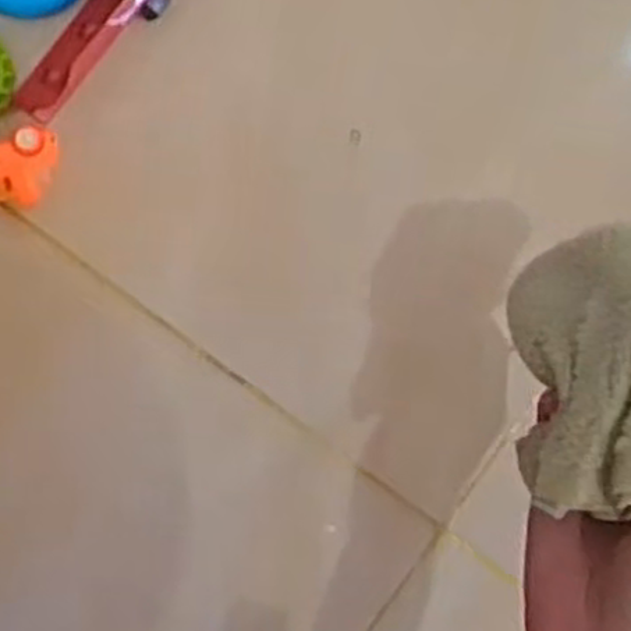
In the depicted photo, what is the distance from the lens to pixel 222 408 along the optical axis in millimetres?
592

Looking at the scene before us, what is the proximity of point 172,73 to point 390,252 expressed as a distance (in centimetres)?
16.2

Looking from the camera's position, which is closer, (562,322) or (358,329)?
(562,322)

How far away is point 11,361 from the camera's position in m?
0.581

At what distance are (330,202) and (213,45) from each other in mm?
110

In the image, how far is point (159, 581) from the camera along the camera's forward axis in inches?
23.26

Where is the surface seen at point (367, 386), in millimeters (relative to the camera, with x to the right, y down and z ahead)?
(30, 41, 599)

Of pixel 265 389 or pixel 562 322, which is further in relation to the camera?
pixel 265 389

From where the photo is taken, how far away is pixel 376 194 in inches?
23.55

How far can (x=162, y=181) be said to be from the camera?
23.31 inches

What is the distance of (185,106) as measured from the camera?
0.585 meters

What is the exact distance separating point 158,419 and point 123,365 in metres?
0.036

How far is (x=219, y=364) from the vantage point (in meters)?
0.593

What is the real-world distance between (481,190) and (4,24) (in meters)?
0.282

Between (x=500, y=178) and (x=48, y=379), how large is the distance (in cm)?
27.8

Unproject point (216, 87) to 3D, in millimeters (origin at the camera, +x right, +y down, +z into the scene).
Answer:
(-56, -129, 583)

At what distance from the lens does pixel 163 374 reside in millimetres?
584

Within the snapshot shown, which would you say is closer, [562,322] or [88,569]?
[562,322]

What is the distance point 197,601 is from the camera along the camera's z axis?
1.948 feet

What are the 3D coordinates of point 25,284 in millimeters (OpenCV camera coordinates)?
(-160, -17, 576)

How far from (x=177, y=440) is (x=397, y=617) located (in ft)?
0.540
